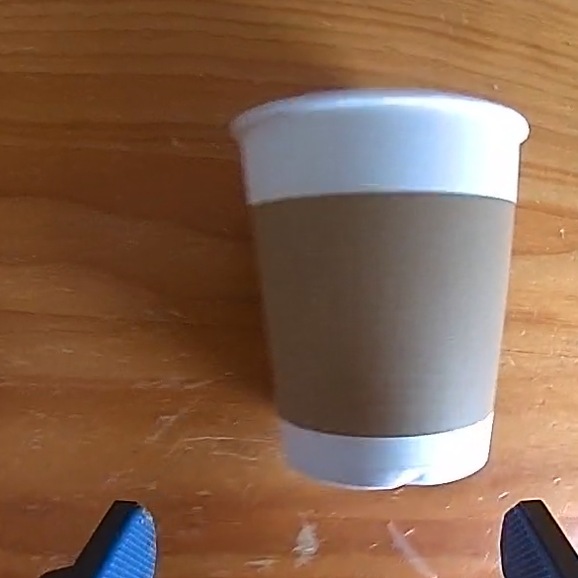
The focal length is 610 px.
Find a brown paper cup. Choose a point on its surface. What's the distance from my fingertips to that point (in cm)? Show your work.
Where the fingertips would meet: at (321, 512), depth ≈ 13.1 cm
Brown paper cup: at (382, 200), depth ≈ 11.9 cm
Forward = object depth - fingertip depth = 11.9 - 13.1 = -1.2 cm
Right of the fingertips ≈ 1.2 cm
Down from the fingertips ≈ -6.6 cm
Distance = sqrt(forward^2 + right^2 + down^2) = sqrt((-1.2)^2 + 1.2^2 + (-6.6)^2) = 6.8 cm
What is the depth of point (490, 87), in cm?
18.9
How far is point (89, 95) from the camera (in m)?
0.17
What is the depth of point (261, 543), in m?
0.18
